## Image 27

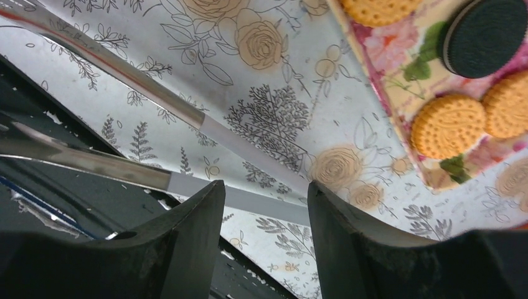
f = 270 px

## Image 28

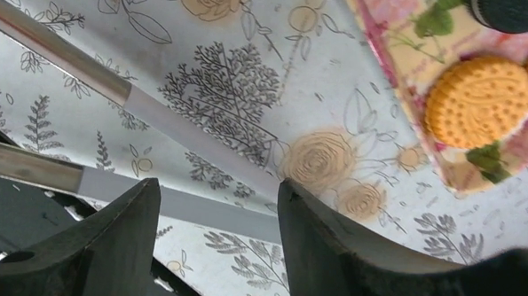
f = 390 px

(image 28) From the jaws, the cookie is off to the right as seen in the photo.
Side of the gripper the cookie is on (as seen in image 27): right
